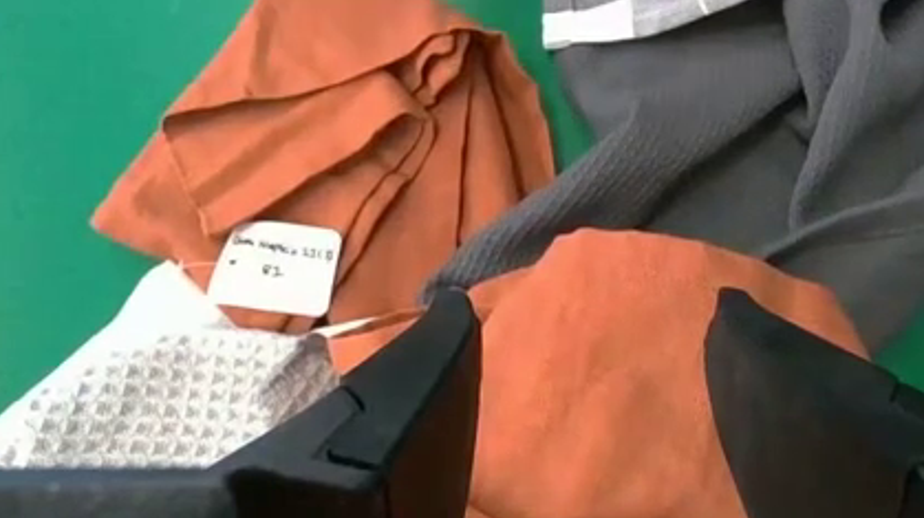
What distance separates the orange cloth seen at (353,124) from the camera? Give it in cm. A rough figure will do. 29 cm, roughly.
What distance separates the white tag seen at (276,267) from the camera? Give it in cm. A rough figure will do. 28 cm, roughly.
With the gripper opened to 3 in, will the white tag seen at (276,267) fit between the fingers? yes
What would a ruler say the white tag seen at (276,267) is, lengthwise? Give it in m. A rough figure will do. Looks like 0.05 m.
